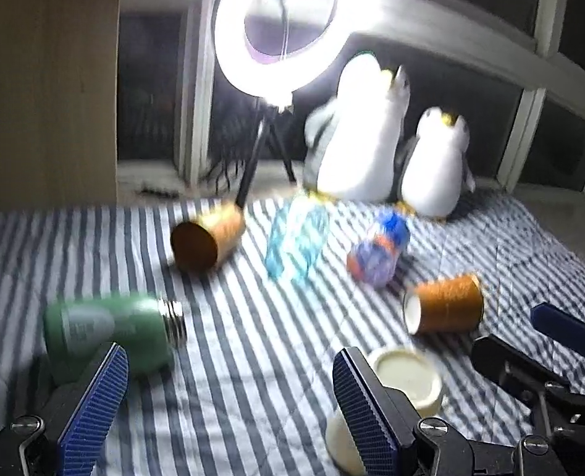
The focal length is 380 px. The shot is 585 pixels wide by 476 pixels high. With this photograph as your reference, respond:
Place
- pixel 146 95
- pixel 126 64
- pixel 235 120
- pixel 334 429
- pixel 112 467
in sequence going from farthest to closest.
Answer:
1. pixel 235 120
2. pixel 146 95
3. pixel 126 64
4. pixel 334 429
5. pixel 112 467

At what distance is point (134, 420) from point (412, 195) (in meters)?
0.618

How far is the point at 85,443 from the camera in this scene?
7.5 centimetres

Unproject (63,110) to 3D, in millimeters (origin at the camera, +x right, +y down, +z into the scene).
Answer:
(-325, -191, 461)

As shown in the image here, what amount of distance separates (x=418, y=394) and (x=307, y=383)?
134 millimetres

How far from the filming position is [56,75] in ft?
1.436

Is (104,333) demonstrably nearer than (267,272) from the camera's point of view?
Yes

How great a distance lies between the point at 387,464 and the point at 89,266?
0.450 metres

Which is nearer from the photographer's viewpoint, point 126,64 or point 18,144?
point 18,144

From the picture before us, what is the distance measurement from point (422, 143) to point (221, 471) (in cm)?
63.9

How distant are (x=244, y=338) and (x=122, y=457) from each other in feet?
0.590

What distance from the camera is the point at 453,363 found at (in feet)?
1.352

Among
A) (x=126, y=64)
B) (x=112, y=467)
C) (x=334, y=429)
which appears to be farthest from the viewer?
(x=126, y=64)

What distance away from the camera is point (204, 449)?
274 millimetres

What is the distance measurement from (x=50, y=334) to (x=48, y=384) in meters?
0.068

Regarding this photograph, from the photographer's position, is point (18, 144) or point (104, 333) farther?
point (18, 144)

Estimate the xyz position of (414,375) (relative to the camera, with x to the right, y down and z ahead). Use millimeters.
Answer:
(97, 103, 271)

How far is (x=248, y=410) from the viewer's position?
317 mm

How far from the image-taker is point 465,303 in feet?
1.378

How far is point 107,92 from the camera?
478 millimetres

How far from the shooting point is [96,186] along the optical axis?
0.519 metres

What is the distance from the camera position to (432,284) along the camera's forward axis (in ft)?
1.445

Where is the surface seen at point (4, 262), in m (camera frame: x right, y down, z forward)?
(-0.374, 0.030, 0.395)
